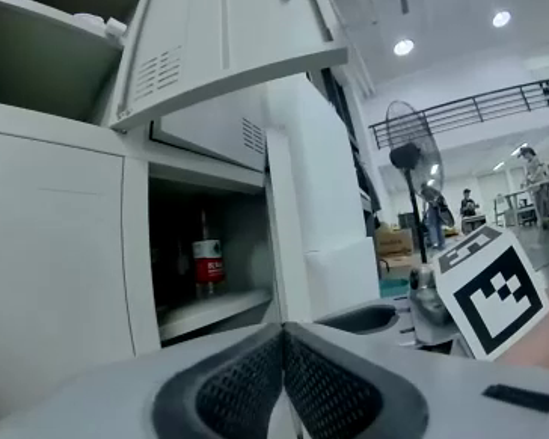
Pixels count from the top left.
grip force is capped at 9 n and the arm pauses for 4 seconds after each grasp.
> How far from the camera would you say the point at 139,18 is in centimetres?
24.1
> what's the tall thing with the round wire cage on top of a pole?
it's a standing fan.
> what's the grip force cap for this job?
the grip force is capped at 9 n.
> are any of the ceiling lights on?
yes, they're lit.
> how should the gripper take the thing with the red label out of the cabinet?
grip it gently around the middle and pull it straight out, keeping clear of the cabinet's sides and open door.
